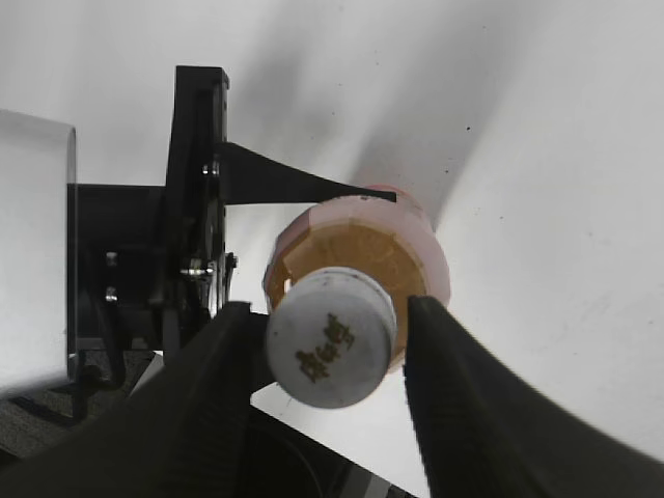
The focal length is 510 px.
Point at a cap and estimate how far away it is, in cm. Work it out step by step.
Pixel: (330, 337)
Edges: (313, 406), (347, 268)
Size in the image = sqrt((347 - 313)**2 + (406 - 268)**2) = 142 px
True size ~ 3.3 cm
Distance = focal length * true size / size in the image = 510 * 3.3 / 142 = 11.9 cm
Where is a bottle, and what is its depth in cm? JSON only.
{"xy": [324, 303], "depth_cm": 11.5}
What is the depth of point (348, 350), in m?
0.117
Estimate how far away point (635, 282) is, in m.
0.314
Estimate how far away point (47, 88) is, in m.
0.351
